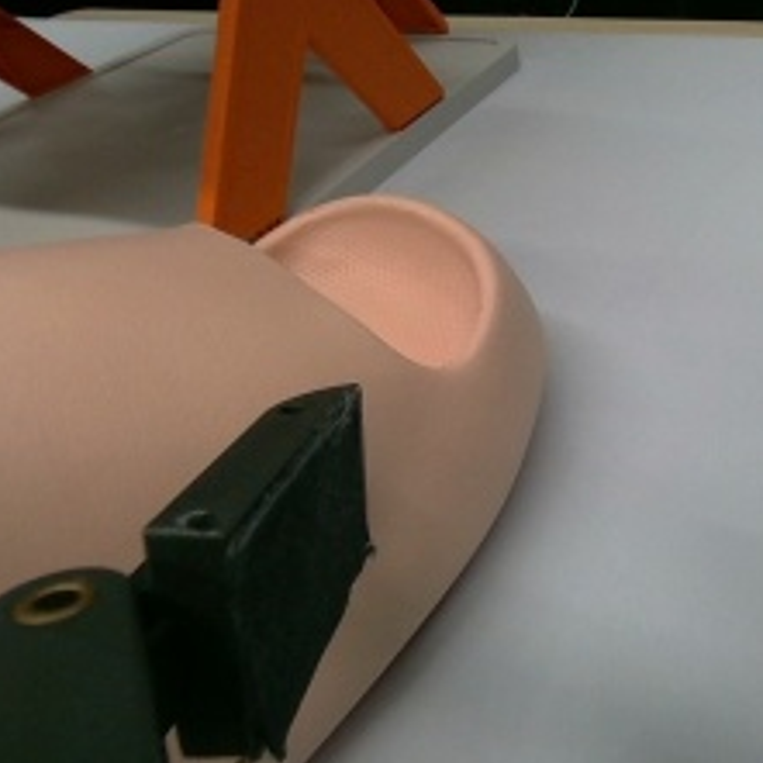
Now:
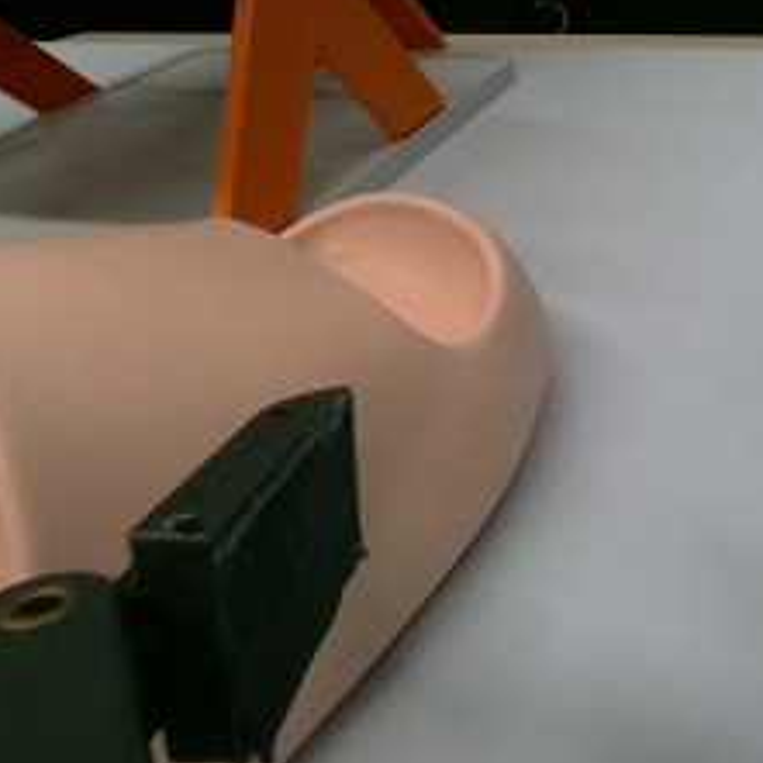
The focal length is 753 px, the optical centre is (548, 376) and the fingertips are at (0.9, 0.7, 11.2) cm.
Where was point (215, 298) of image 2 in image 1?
[180, 325]
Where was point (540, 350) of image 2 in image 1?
[535, 360]
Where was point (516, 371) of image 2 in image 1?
[508, 385]
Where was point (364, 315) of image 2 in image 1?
[342, 336]
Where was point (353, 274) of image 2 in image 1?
[334, 286]
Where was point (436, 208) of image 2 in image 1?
[426, 213]
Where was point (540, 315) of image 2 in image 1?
[535, 325]
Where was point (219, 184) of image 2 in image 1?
[204, 180]
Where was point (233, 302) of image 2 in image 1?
[199, 328]
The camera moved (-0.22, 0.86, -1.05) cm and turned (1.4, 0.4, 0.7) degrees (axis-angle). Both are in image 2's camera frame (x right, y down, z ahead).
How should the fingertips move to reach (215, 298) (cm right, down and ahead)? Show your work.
Match in image 1: (180, 325)
Lens distortion: small
Without the rotation = (180, 325) rotated by (-1.4, -0.4, -0.7) degrees = (173, 348)
Parallax in y = 348 - 298 = 50 px
Pixels from centre = 348 - 376 = -28 px
Depth = (focal length * move down - pixels from centre * move ahead) / parallax = (753 * 0.86 - (-28) * (-1.05)) / 50 = (647.58 - 29.4) / 50 = 618.18 / 50 = 12.4 cm
Right of the camera = (x - centre x) * depth / focal length = (215 - 548) * 12.4 / 753 = -5.5 cm
Down from the camera = (y - centre y) * depth / focal length = (298 - 376) * 12.4 / 753 = -1.3 cm
From the fingertips = (right, down, depth) - fingertips = (-5.5, -1.3, 12.4) - (0.9, 0.7, 11.2) = (-6.4, -2.0, 1.2) cm
Would the fingertips close on that exact spot? no
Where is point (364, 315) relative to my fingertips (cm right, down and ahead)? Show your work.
Match in image 1: (342, 336)
Lens distortion: small
Without the rotation = (342, 336) rotated by (-1.4, -0.4, -0.7) degrees = (336, 357)
Parallax in y = 357 - 315 = 42 px
Pixels from centre = 357 - 376 = -19 px
Depth = (focal length * move down - pixels from centre * move ahead) / parallax = (753 * 0.86 - (-19) * (-1.05)) / 42 = (647.58 - 19.95) / 42 = 627.63 / 42 = 14.9 cm
Right of the camera = (x - centre x) * depth / focal length = (364 - 548) * 14.9 / 753 = -3.6 cm
Down from the camera = (y - centre y) * depth / focal length = (315 - 376) * 14.9 / 753 = -1.2 cm
From the fingertips = (right, down, depth) - fingertips = (-3.6, -1.2, 14.9) - (0.9, 0.7, 11.2) = (-4.5, -1.9, 3.7) cm
Would the fingertips close on that exact spot? no
